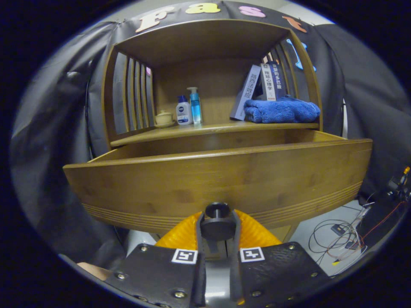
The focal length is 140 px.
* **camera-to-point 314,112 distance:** 24.0 centimetres.
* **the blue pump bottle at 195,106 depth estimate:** 54.0 centimetres.
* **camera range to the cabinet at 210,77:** 56.4 centimetres.
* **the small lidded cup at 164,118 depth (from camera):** 53.4 centimetres.
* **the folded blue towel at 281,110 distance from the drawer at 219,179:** 23.3 centimetres.
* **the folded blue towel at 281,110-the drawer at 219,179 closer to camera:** The drawer.
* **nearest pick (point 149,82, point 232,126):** Point 232,126.
